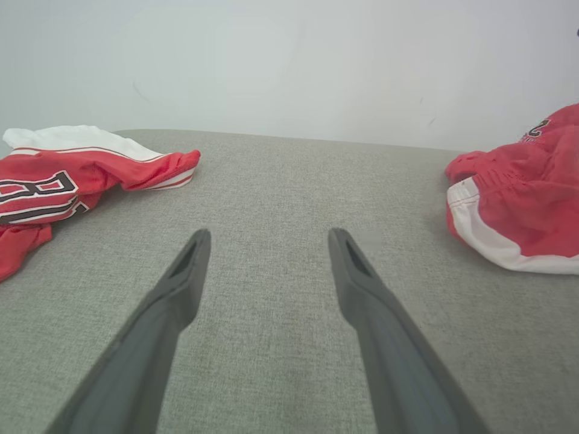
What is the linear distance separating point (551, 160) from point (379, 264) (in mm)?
151

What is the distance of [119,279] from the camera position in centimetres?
20.0

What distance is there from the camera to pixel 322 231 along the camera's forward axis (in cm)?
25.1

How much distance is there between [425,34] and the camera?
51.6 centimetres

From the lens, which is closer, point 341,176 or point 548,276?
point 548,276

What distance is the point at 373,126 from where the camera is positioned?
60.1 cm

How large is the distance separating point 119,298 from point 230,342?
0.279ft

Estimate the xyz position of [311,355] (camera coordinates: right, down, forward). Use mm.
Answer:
(13, 83, 171)

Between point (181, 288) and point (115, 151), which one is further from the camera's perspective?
point (115, 151)

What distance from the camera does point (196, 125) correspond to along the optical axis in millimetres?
605

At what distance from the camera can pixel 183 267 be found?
0.285 ft

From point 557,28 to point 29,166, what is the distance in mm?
769

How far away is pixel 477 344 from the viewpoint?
18.5cm

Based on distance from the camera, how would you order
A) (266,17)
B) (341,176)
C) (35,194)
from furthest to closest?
(266,17), (341,176), (35,194)

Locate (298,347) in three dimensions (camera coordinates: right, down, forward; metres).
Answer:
(0.005, 0.079, 0.174)

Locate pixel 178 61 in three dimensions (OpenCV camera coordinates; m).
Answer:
(-0.208, -0.293, 0.542)

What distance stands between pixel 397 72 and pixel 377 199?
0.36m

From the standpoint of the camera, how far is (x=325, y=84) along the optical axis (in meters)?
0.56

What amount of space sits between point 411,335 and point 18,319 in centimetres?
23.3

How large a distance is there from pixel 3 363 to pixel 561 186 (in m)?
0.37

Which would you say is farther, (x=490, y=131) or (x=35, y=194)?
(x=490, y=131)

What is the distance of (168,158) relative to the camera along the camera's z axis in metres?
0.30

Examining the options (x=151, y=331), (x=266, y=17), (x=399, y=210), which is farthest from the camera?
(x=266, y=17)
